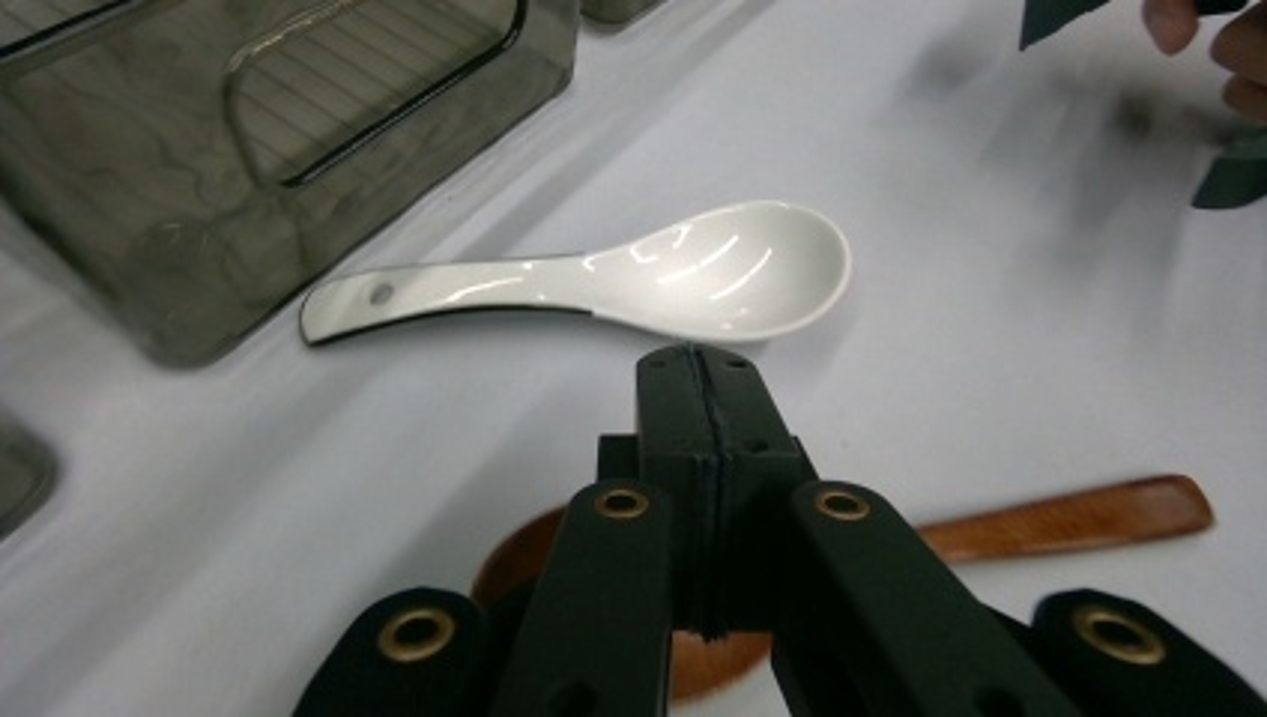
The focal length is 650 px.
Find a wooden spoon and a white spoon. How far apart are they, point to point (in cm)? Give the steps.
Wooden spoon: at (1148, 509), depth ≈ 16.4 cm
White spoon: at (736, 276), depth ≈ 17.3 cm
Gap across the image ≈ 12.0 cm
Depth gap = 17.3 - 16.4 = 0.9 cm
Distance = √(gap across the image² + depth gap²) = √(12.0² + 0.9²) = 12.0 cm
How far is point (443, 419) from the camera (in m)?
0.15
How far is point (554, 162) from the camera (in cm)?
19.8
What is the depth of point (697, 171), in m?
0.21
